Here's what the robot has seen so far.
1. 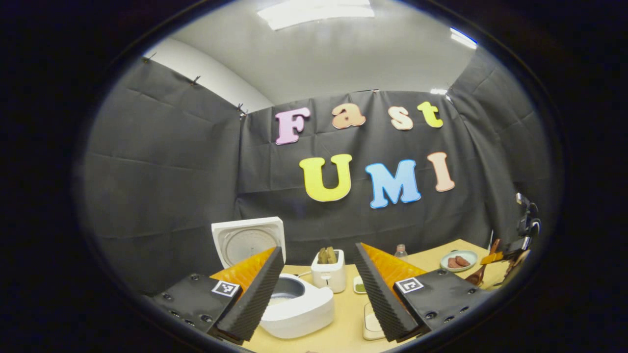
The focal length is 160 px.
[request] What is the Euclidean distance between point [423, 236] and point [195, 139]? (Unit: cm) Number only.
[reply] 163.9
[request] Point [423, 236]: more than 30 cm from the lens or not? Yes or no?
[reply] yes
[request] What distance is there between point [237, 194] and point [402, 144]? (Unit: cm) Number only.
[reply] 129.3
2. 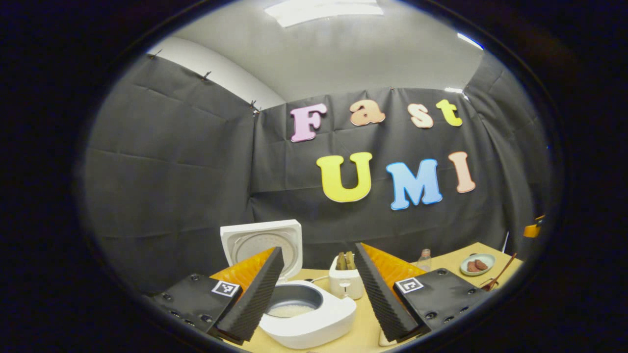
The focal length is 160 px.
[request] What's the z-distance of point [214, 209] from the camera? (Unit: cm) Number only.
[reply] 79.7
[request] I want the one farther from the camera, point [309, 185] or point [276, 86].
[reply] point [276, 86]
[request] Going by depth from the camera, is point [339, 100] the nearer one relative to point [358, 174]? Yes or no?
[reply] no
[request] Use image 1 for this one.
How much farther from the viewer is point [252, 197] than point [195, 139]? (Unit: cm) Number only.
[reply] 30.0
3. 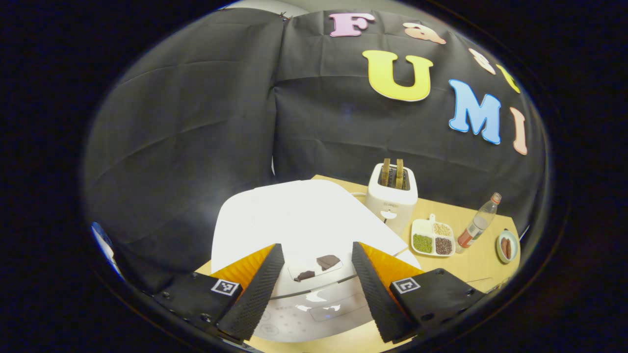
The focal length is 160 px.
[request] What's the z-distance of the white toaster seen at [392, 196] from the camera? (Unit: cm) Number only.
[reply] 35.5
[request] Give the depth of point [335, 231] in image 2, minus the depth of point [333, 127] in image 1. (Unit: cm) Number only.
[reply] -16.9
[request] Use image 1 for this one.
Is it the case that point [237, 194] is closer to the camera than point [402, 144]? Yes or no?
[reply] no
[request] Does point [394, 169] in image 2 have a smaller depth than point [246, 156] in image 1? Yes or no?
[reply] yes
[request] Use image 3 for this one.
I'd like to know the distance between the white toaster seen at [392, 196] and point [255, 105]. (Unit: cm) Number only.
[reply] 84.0
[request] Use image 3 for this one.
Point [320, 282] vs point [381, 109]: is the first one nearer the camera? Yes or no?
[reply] yes
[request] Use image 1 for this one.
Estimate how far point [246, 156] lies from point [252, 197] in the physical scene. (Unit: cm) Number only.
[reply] 39.8
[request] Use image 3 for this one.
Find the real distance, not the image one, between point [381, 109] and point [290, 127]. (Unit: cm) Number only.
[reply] 49.2
